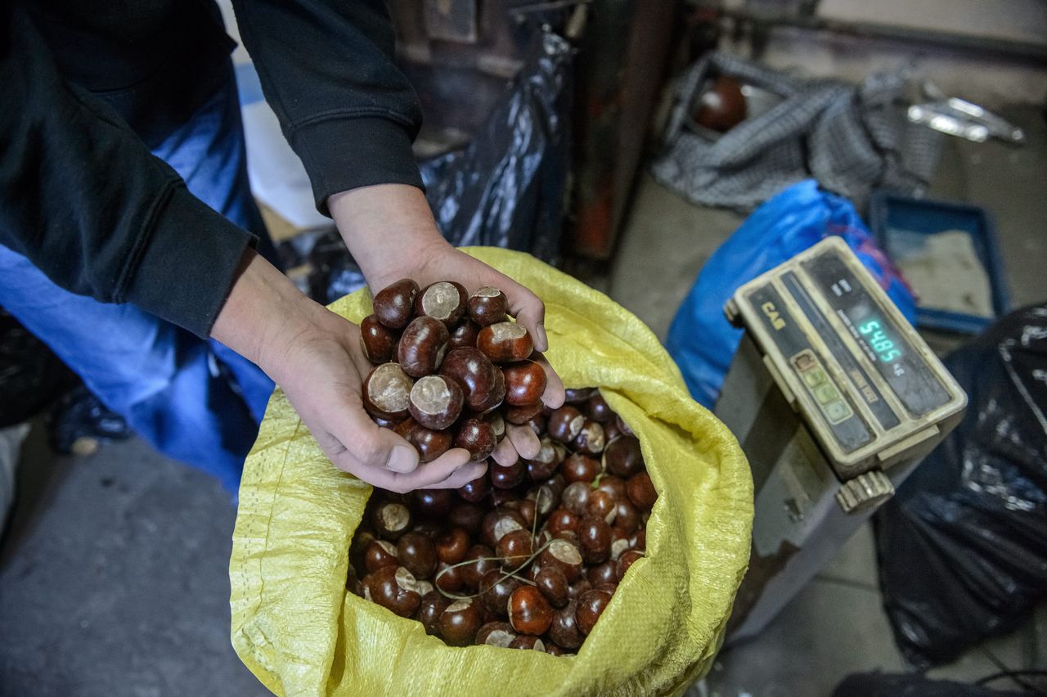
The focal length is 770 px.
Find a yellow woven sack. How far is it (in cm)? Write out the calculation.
Position in the image: (414, 663)
Edge pixels: (234, 604), (748, 474)
Apparent size = √((748 - 234)² + (604 - 474)²) = 530 px
Actual size ≈ 38.2 cm
Distance from the camera = focal length · actual size / apparent size = 770 · 38.2 / 530 = 55.5 cm
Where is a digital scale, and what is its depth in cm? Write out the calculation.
Position in the image: (825, 415)
Edge pixels: (756, 632), (844, 243)
Apparent size = √((844 - 756)² + (632 - 243)²) = 399 px
Actual size ≈ 33.5 cm
Distance from the camera = focal length · actual size / apparent size = 770 · 33.5 / 399 = 64.6 cm
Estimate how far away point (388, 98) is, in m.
0.63
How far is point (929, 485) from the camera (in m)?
0.90
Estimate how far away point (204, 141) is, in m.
0.74
